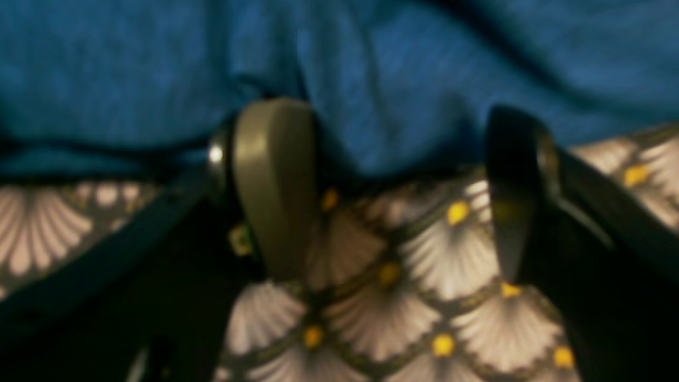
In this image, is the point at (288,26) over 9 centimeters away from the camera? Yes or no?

Yes.

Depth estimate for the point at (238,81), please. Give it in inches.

I'd estimate 4.6 inches.

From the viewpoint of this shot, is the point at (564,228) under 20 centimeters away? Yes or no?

Yes.

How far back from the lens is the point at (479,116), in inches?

It's about 4.7 inches away.

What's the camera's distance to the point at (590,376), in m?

The point at (590,376) sits about 0.075 meters away.

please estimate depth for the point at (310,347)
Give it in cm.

It's about 12.7 centimeters away.

